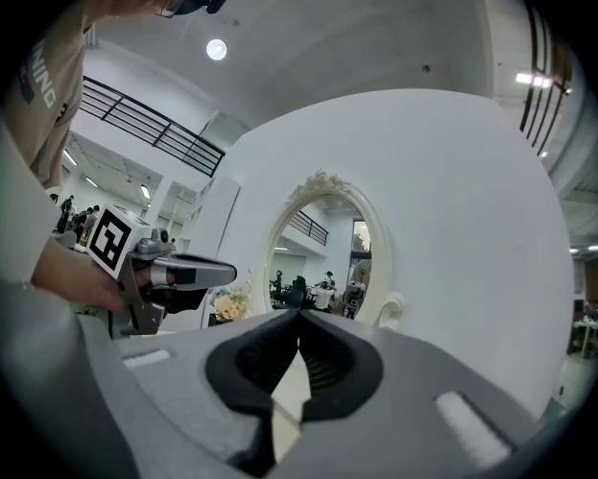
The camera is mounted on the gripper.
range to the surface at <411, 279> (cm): 33
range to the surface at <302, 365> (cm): 39
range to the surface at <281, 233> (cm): 70
